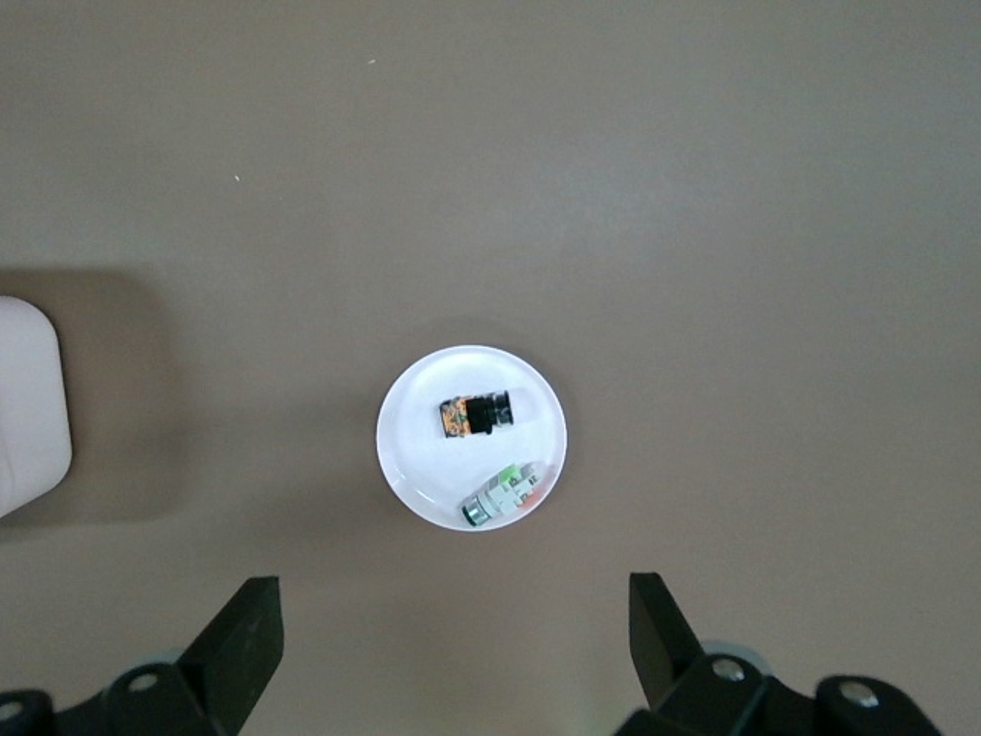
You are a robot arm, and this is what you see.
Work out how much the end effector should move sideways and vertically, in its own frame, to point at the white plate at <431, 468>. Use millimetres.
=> Move 48 millimetres left and 88 millimetres down.
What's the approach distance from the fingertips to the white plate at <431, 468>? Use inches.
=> About 16.7 inches along the axis.
